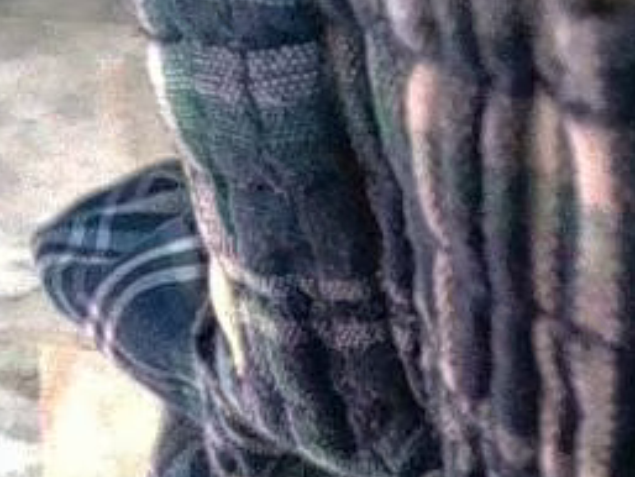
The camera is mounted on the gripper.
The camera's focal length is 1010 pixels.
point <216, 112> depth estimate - 7.0 cm
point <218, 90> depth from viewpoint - 6.9 cm
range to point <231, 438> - 10.6 cm
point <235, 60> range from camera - 6.8 cm
